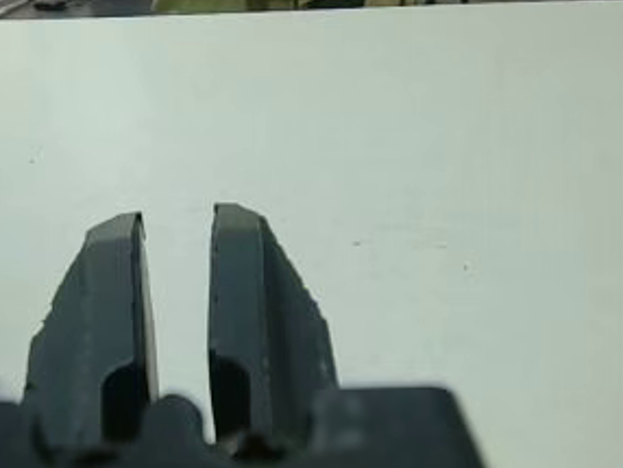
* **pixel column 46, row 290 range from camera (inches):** 11.6
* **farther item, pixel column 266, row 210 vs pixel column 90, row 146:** pixel column 90, row 146
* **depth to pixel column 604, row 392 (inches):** 9.4
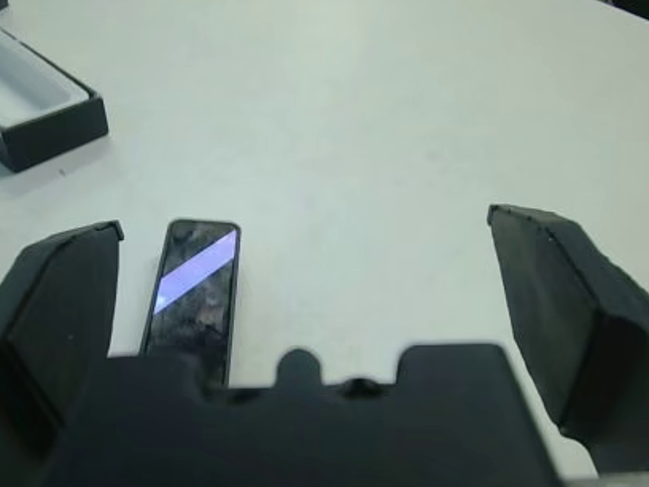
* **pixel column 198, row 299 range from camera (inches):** 6.4
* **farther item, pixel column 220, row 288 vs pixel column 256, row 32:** pixel column 256, row 32
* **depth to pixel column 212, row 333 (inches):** 6.1
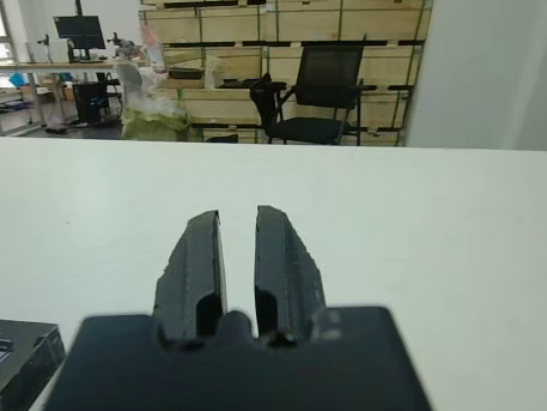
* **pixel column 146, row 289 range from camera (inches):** 11.1
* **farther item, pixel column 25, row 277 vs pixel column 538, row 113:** pixel column 538, row 113
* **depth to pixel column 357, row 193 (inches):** 19.7
